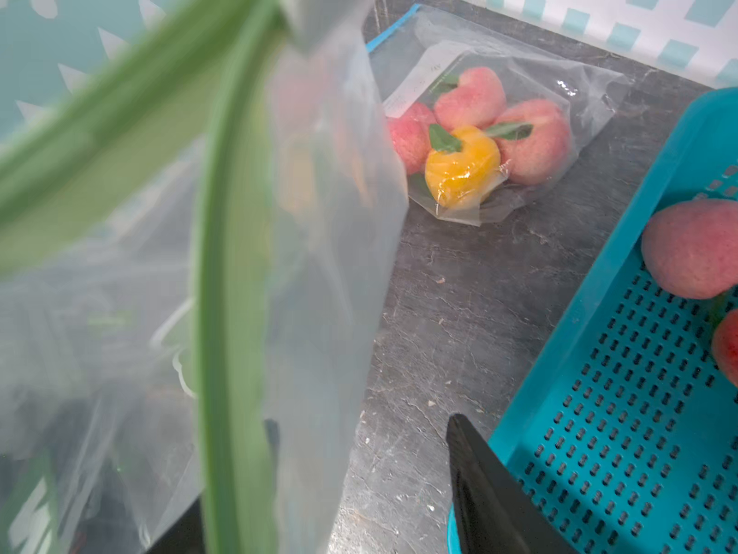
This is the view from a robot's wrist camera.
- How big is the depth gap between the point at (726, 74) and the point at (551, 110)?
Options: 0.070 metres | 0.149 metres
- 0.070 metres
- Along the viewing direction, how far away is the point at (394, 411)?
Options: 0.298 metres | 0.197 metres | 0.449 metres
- 0.298 metres
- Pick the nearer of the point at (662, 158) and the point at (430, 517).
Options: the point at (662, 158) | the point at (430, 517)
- the point at (662, 158)
